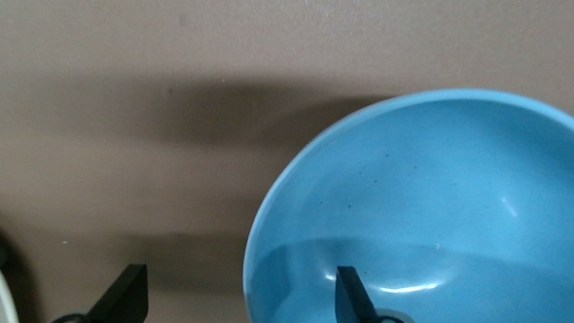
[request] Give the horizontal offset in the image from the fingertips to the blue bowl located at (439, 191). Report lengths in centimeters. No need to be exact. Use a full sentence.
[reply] To line the gripper up with the blue bowl located at (439, 191), it needs to move 9 centimeters to the right.
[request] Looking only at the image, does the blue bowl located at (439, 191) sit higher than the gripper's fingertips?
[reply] Yes.
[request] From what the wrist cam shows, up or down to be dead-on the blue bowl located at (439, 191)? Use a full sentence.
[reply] In the camera picture, the jaws need to travel toward the blue bowl located at (439, 191) by going up.
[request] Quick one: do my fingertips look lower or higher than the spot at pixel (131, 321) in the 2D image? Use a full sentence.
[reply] The fingertips are higher in the 2D image.
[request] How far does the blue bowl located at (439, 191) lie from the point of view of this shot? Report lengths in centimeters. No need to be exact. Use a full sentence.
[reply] Seen from the camera, the blue bowl located at (439, 191) lies at a depth of 17 centimeters.
